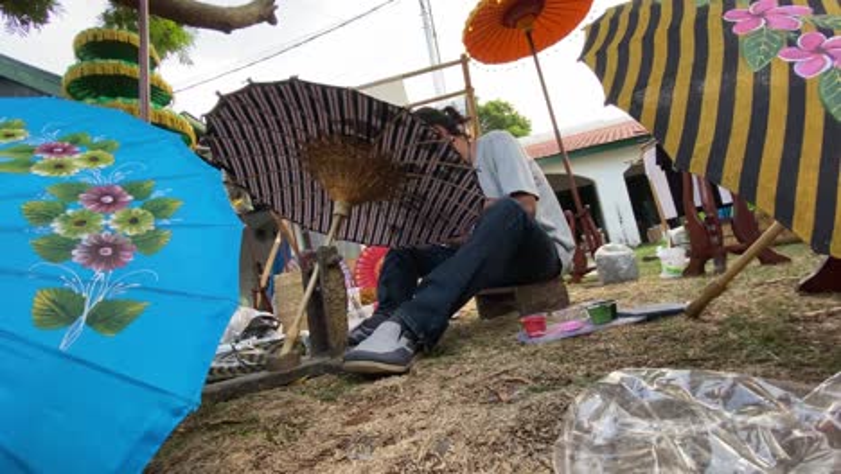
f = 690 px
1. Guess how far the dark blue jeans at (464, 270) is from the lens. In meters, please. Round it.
2.13
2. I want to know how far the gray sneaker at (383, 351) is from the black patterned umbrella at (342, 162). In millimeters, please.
726
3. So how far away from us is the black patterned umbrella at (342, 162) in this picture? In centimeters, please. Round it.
236
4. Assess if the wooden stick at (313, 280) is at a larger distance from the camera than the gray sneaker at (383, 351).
yes
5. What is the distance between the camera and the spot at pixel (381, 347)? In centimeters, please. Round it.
197
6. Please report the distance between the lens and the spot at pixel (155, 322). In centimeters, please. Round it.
123
